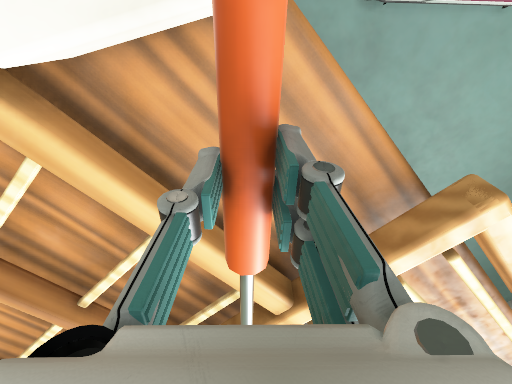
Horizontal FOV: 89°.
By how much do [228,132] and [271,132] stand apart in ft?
0.062

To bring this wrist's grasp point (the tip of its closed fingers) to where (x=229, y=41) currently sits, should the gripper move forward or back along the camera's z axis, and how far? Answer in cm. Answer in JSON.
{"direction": "back", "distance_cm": 3.7}

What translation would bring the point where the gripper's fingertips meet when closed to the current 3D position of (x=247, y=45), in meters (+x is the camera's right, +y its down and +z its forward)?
(0.001, -0.045, -0.038)

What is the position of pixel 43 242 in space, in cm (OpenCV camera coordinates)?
(-29.3, 7.0, 35.6)

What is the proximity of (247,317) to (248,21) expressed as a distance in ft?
0.608

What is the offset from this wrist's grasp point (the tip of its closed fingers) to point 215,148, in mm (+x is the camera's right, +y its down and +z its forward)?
(-17, -16, 5)

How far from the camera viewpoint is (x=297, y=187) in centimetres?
10.7

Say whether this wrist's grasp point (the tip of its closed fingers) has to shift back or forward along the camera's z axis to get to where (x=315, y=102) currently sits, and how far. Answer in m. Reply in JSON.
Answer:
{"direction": "forward", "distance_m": 0.131}

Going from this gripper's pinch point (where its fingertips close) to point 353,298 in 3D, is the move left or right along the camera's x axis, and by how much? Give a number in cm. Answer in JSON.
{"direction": "right", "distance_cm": 2.5}

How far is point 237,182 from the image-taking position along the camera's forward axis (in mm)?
122

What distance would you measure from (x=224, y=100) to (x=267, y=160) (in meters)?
0.032

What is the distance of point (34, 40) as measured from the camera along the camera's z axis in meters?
0.152

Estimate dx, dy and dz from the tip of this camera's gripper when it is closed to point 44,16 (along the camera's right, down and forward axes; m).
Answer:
(-0.116, -0.092, 0.016)

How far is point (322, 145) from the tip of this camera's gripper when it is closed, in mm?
180

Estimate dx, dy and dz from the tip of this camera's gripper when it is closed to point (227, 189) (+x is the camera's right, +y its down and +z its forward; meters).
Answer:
(-0.010, 0.006, -0.002)

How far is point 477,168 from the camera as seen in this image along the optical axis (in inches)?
46.79

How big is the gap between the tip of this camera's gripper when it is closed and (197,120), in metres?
0.165

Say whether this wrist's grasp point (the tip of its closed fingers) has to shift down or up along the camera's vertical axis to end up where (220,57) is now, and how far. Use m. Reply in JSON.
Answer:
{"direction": "up", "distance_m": 0.044}

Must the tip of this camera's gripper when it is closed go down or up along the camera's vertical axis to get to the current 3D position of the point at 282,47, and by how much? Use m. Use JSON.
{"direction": "up", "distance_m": 0.049}

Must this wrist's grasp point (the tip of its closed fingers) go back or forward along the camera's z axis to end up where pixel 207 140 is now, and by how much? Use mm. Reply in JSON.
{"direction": "forward", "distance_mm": 151}
